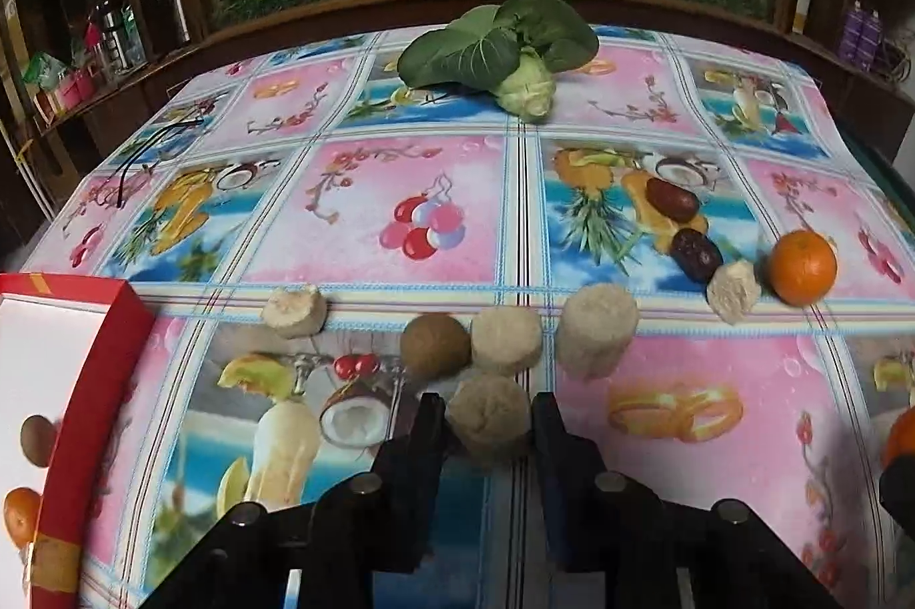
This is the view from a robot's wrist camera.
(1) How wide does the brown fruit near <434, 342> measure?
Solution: approx. 22 millimeters
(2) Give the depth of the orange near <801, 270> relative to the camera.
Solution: approx. 138 millimeters
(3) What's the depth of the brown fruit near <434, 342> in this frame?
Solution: approx. 126 millimeters
